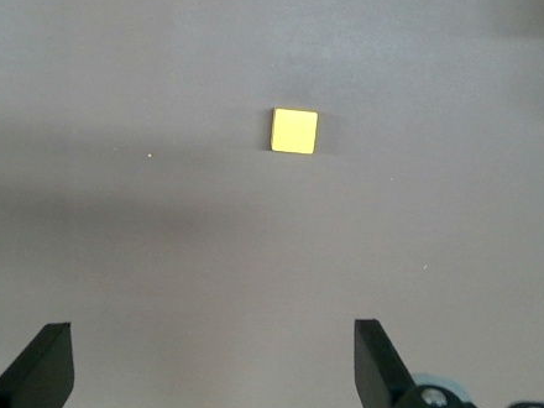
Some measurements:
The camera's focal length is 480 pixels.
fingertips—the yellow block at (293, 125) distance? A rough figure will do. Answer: roughly 17 inches
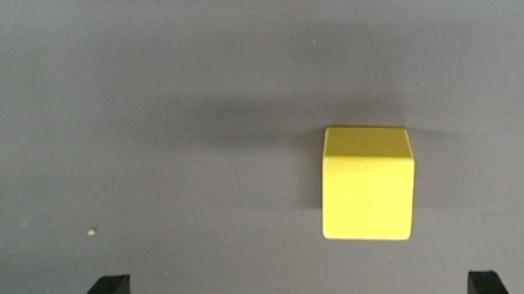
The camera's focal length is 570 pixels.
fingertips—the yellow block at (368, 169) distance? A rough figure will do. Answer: roughly 6 inches
